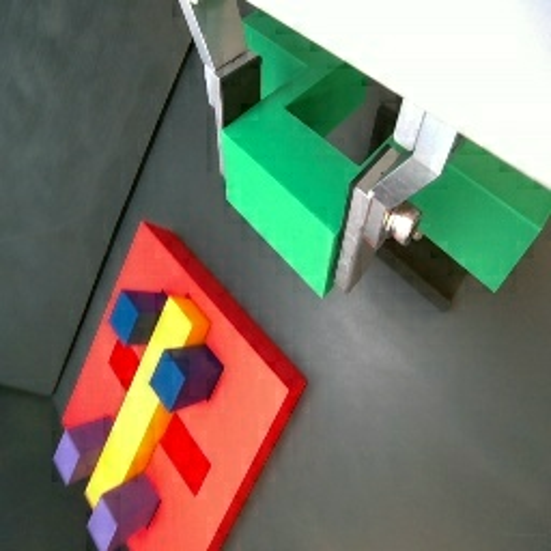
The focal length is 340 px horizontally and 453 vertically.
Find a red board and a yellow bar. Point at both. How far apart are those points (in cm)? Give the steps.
Red board: pixel (257, 392), depth ≈ 31.8 cm
Yellow bar: pixel (143, 422), depth ≈ 34.1 cm
Offset across the image ≈ 12.0 cm
Depth offset = 34.1 - 31.8 = 2.3 cm
Straight-line distance = √(offset across the image² + depth offset²) = √(12.0² + 2.3²) = 12.2 cm
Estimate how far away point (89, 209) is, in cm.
46.8
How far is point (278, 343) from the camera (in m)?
0.369
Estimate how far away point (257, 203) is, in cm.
15.6
